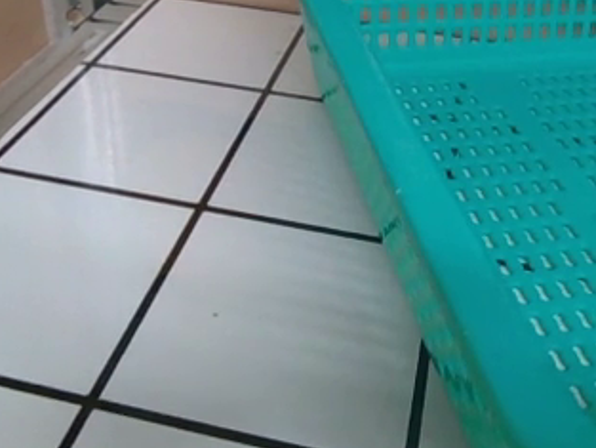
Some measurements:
[request] Estimate depth: the spot at <176, 269>.
A. 6.0in
B. 1.7in
C. 11.4in
D. 3.1in
[reply] C
[request] what's the gap in depth from the spot at <185, 325> to the spot at <465, 168>
A. 0.4in
B. 2.8in
C. 1.4in
D. 0.7in
[reply] B
[request] Which is farther from the spot the photo was taken from, the spot at <155, 21> or the spot at <528, 256>?
A. the spot at <528, 256>
B. the spot at <155, 21>
[reply] B
[request] The spot at <528, 256> is how far from the spot at <58, 269>?
A. 7.1in
B. 3.3in
[reply] A
[request] camera to the spot at <58, 269> distance pls
A. 11.4in
B. 21.4in
[reply] A
[request] Let me know the depth of the spot at <463, 46>.
A. 16.2in
B. 31.4in
C. 60.8in
D. 8.4in
[reply] A
